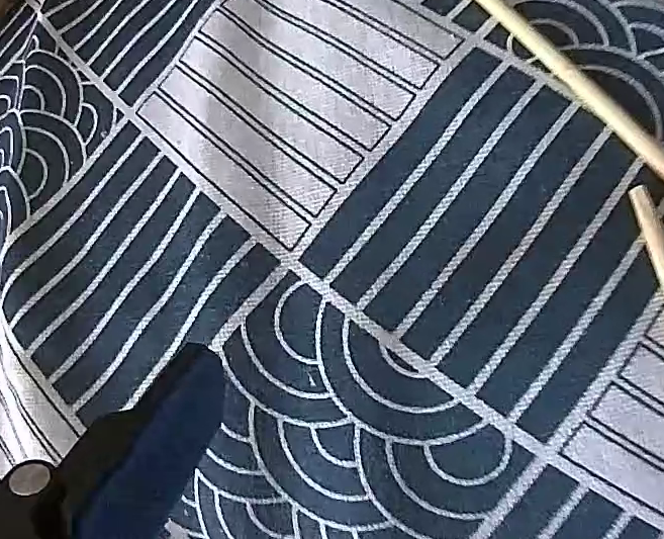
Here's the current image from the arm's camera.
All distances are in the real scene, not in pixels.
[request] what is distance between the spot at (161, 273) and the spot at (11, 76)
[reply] distance from the spot at (161, 273) to the spot at (11, 76) is roughly 11.4 centimetres
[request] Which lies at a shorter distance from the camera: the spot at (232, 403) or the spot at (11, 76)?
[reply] Between the spot at (232, 403) and the spot at (11, 76), the one closer to the camera is the spot at (232, 403).
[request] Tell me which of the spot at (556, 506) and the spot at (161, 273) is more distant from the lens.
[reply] As for the spot at (556, 506) and the spot at (161, 273), the farther away is the spot at (161, 273).
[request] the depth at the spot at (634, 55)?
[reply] The z-distance from the camera to the spot at (634, 55) is 13.9 centimetres.
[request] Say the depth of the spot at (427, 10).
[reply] Measured from the camera, the spot at (427, 10) is 16.0 centimetres away.
